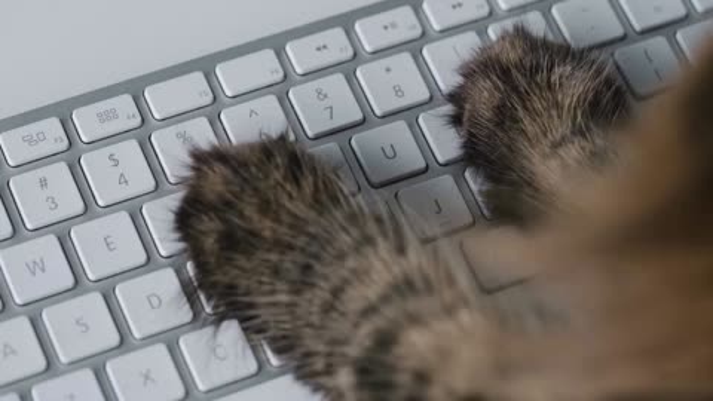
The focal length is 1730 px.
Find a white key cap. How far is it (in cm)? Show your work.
Location: (217, 355)
Endpoints: (181, 351), (256, 360)
Size in pixels = √((256 - 181)² + (360 - 351)²) = 76 px
Real size ≈ 1.8 cm
Depth = focal length · real size / size in pixels = 1730 · 1.8 / 76 = 41.0 cm
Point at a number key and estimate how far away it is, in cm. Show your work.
Location: (118, 173)
Endpoints: (82, 168), (152, 175)
Size in pixels = √((152 - 82)² + (175 - 168)²) = 70 px
Real size ≈ 1.8 cm
Depth = focal length · real size / size in pixels = 1730 · 1.8 / 70 = 44.5 cm
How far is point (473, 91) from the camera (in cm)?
43.8
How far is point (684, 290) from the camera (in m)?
0.33
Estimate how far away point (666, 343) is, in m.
0.32
